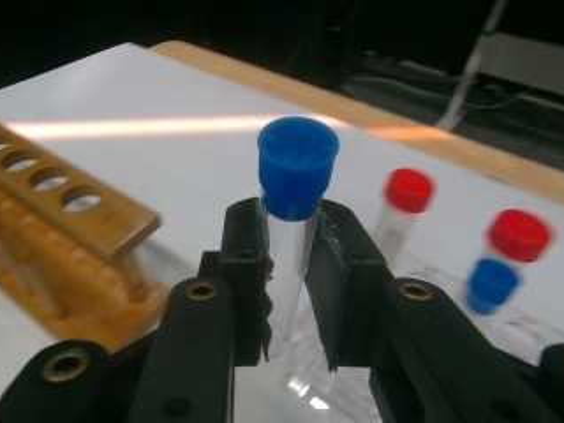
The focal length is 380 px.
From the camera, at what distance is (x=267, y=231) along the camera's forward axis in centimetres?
7.8

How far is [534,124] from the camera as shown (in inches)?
70.42

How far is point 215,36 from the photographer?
5.173 ft

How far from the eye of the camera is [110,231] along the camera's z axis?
0.192 metres

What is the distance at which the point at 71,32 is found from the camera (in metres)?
1.146

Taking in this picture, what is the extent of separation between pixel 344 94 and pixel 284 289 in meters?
1.888

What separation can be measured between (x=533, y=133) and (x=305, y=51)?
1.038 metres

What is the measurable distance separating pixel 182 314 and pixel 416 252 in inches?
11.26

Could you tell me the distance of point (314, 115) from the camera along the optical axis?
0.465 metres

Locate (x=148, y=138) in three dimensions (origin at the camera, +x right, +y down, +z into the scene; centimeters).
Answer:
(-14.4, -7.9, 40.4)

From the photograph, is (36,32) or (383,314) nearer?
(383,314)

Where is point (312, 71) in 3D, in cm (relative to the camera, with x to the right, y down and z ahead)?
(12.7, -59.2, 163.2)

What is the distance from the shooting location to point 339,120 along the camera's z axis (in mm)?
501

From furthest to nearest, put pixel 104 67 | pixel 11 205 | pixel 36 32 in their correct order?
1. pixel 36 32
2. pixel 104 67
3. pixel 11 205

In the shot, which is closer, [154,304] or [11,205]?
[154,304]

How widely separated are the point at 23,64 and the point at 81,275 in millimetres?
1096

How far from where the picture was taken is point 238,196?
34.9 centimetres
